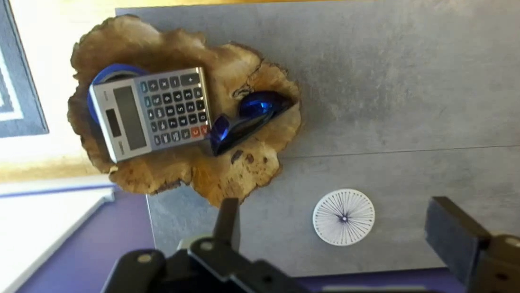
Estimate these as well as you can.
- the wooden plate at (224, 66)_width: 0.293 metres.
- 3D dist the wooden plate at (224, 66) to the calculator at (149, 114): 0.121 metres.
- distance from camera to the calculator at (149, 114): 0.468 metres.
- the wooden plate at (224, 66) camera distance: 0.475 metres.
